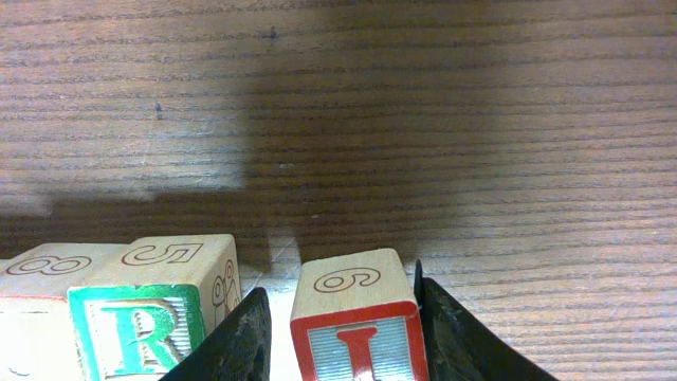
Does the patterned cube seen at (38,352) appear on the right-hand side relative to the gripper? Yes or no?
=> no
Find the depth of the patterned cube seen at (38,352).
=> Close to 78 millimeters.
